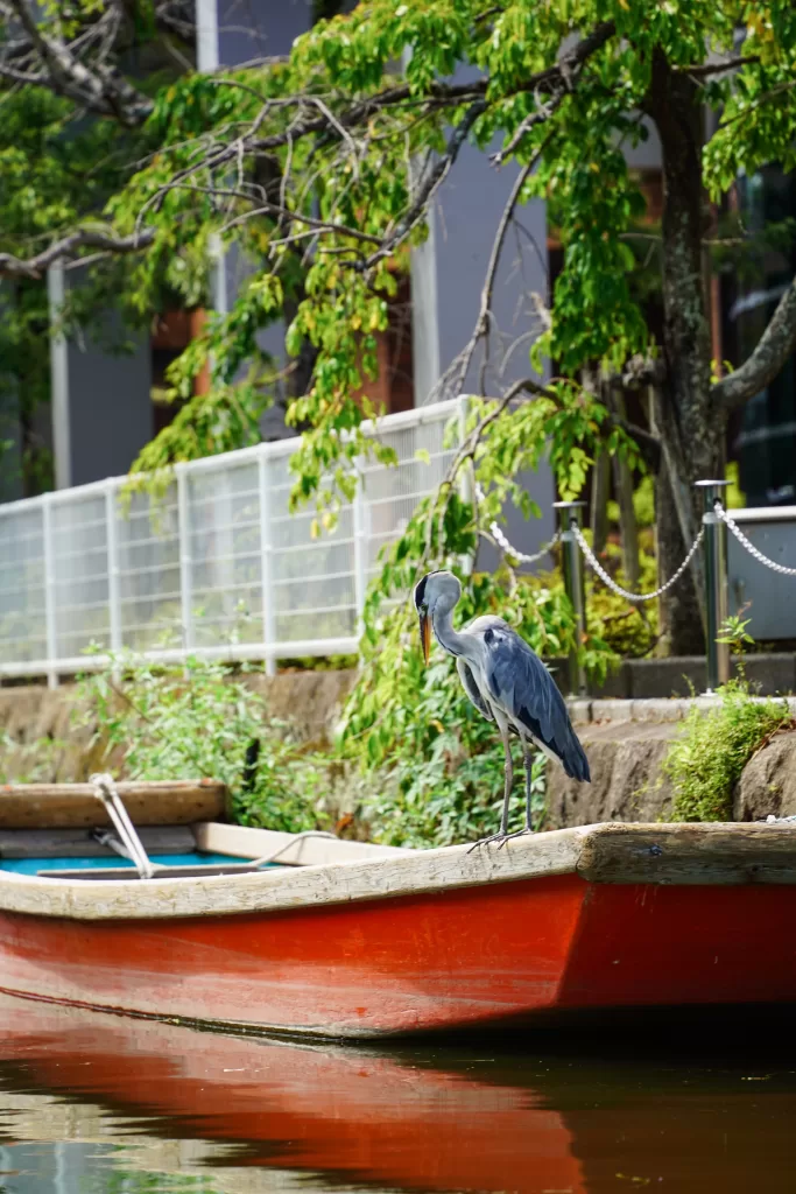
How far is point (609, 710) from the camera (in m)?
17.359
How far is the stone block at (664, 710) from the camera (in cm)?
1678.1
